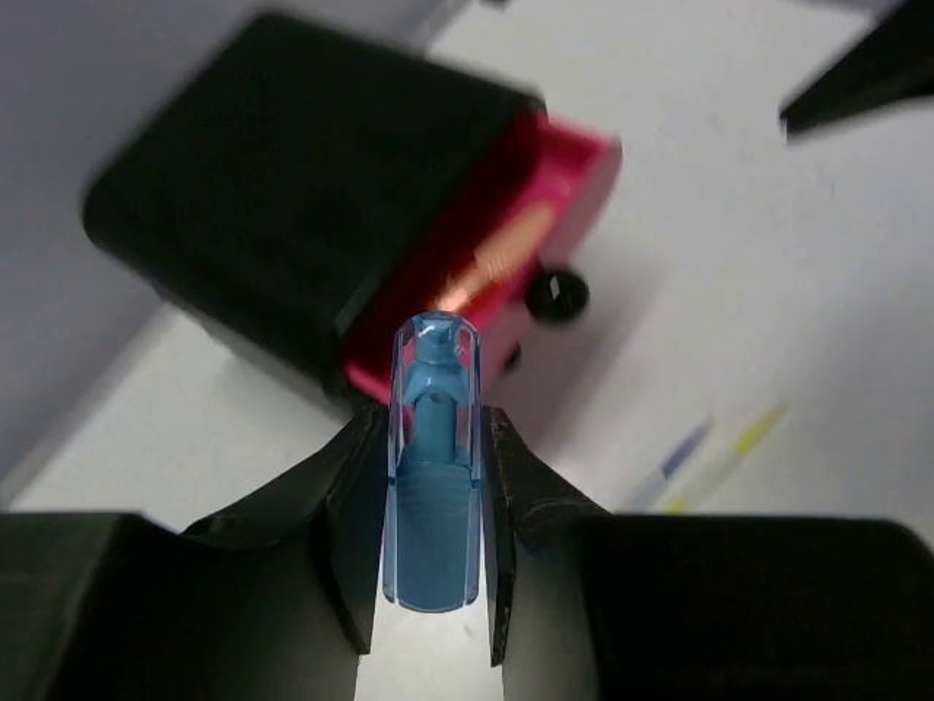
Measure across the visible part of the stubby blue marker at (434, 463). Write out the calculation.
Actual size ≈ 7.5 cm
Opposite edges: (429, 611), (440, 313)
Apparent size = √((440 - 429)² + (611 - 313)²) = 298 px
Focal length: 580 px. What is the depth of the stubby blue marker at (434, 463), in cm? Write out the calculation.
Distance from the camera = focal length · actual size / apparent size = 580 · 7.5 / 298 = 14.6 cm
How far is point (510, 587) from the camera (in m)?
0.075
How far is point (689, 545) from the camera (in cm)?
3.3
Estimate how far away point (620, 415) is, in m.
0.392
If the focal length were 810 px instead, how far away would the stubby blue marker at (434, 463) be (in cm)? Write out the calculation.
Distance from the camera = focal length · actual size / apparent size = 810 · 7.5 / 298 = 20.4 cm
